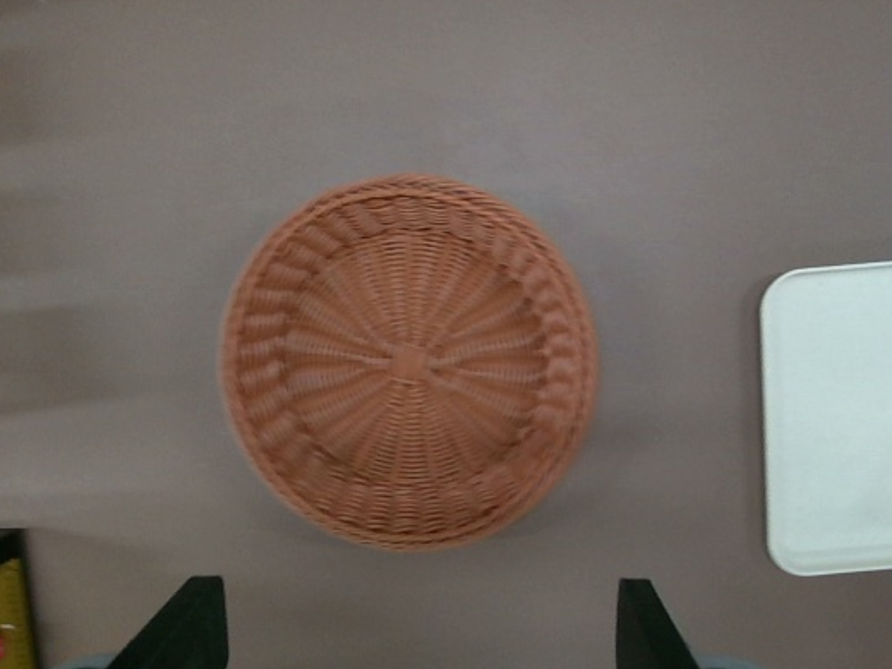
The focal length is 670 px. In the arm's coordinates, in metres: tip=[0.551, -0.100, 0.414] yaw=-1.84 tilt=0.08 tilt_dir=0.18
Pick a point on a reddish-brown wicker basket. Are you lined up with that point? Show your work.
Reddish-brown wicker basket: pixel (409, 364)
Spot straight below the gripper: (475, 390)
Error right in the picture ≈ -0.055 m
Error up in the picture ≈ 0.023 m
Picture right, in the arm's axes = (cos(yaw), sin(yaw)) = (cos(-1.84), sin(-1.84)) = (-0.266, -0.964)
Picture up, in the arm's axes = (-sin(yaw), cos(yaw)) = (0.964, -0.266)
Move = error right × picture right + error up × picture up = -0.055 × (-0.266, -0.964) + 0.023 × (0.964, -0.266) = (0.037, 0.047) m
New position = tip + move = (0.551, -0.100) + (0.037, 0.047) = (0.588, -0.053) m
Distance to move = √(0.037² + 0.047²) = 0.060 m
Lined up (within 0.02 m)? 0.060 ≥ 0.02, so no
